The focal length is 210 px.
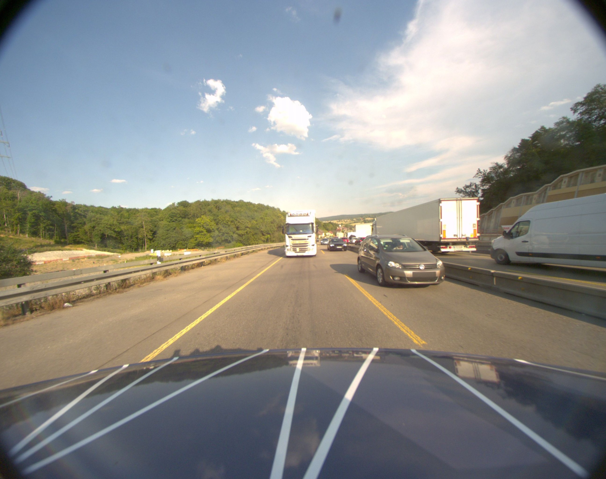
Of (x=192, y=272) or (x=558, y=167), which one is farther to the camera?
(x=558, y=167)

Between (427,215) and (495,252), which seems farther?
(427,215)

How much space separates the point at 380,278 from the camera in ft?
22.8

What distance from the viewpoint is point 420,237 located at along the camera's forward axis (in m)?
17.0

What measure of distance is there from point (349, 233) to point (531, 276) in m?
45.7

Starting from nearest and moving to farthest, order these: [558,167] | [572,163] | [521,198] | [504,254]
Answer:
[504,254], [521,198], [572,163], [558,167]

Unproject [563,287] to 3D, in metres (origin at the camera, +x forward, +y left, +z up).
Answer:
(6.28, -7.63, -1.33)

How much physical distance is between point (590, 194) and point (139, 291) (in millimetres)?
65572

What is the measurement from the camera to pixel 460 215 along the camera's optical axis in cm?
1415

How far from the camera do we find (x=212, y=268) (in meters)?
13.1

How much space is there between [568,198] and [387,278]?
197 feet

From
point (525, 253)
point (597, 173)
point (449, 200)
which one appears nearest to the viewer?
point (525, 253)

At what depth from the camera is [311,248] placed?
17.5 m

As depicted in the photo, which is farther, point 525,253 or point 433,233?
point 433,233

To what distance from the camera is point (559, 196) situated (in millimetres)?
42674

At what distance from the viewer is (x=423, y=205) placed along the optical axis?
53.7 feet

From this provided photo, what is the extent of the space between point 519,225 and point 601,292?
4.60 meters

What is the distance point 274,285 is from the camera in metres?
7.83

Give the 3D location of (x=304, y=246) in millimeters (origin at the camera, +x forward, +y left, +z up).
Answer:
(16420, -36, -367)

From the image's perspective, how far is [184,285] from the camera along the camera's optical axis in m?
8.08

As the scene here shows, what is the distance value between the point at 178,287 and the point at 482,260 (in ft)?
52.3

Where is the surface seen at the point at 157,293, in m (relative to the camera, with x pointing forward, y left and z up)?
(7.02, 4.82, -1.71)

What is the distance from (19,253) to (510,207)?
102 meters
